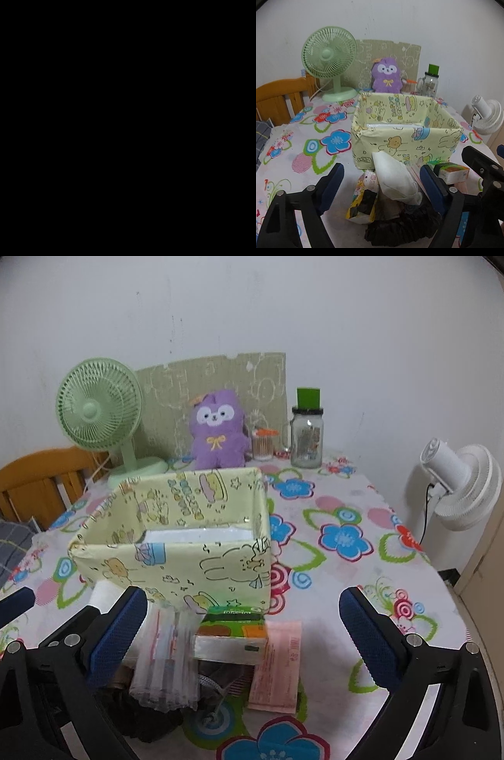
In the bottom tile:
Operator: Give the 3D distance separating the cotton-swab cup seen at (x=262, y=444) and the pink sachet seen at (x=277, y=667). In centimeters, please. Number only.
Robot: 50.2
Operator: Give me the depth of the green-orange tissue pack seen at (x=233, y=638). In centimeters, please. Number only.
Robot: 14.8
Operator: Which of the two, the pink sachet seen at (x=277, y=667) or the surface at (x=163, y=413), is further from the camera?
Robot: surface at (x=163, y=413)
